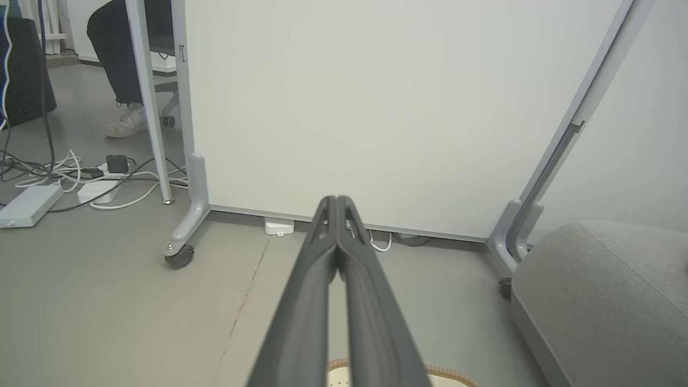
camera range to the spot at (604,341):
40 cm
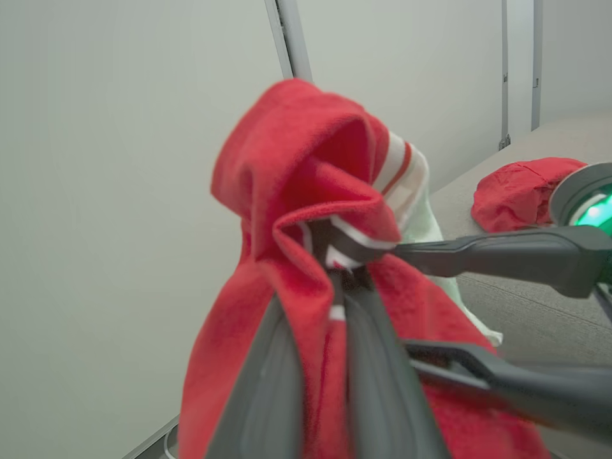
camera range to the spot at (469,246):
11 cm
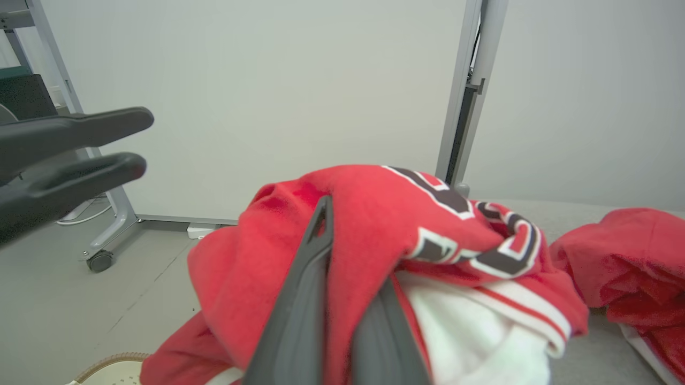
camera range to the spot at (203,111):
66 cm
